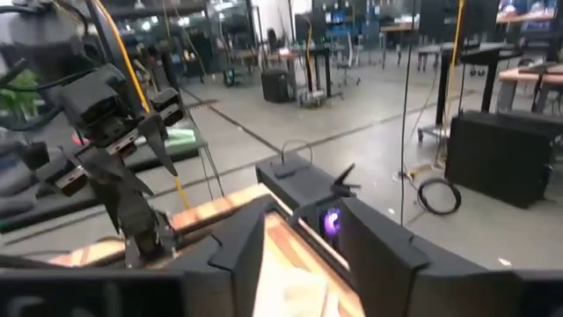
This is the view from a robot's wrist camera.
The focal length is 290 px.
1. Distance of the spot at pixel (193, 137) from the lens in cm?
Approx. 111 cm
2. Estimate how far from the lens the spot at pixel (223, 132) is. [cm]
Approx. 419 cm
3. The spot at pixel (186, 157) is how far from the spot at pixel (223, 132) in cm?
Approx. 316 cm
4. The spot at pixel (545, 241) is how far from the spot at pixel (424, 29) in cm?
Approx. 196 cm
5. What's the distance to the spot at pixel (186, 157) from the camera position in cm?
Approx. 109 cm
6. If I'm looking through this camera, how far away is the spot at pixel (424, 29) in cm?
Approx. 264 cm
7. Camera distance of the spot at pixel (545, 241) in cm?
Approx. 173 cm
